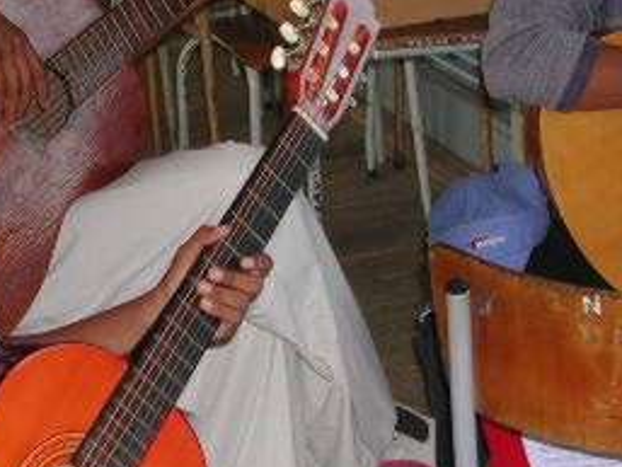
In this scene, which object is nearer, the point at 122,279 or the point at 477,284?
the point at 477,284

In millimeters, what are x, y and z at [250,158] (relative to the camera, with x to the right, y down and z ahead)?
(-85, -106, 2442)

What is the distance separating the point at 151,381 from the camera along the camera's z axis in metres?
1.89

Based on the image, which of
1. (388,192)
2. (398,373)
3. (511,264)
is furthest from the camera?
(388,192)

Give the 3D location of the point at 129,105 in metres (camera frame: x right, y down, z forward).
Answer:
(-0.27, -0.19, 2.56)

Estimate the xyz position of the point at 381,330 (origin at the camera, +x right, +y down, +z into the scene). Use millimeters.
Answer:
(149, 205, 3686)

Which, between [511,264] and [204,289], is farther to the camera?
[511,264]

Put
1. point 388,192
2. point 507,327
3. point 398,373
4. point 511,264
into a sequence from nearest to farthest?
point 507,327, point 511,264, point 398,373, point 388,192

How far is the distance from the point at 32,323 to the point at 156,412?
658 mm

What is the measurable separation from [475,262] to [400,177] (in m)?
2.74

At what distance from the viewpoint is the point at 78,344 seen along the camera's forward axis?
1.90 m

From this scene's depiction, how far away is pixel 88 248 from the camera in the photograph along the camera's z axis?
8.13ft

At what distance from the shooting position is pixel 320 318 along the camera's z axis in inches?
95.3

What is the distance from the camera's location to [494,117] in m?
4.23

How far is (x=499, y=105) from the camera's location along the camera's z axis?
418 centimetres

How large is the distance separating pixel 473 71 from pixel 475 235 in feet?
6.72

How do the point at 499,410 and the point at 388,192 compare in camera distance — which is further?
the point at 388,192

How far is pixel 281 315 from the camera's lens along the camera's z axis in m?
2.39

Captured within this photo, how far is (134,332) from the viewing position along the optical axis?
79.4 inches

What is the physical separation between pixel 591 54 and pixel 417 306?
1.38m

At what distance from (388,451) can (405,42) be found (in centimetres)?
79

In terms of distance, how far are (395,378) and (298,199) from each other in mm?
1176

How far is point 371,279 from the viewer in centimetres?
393
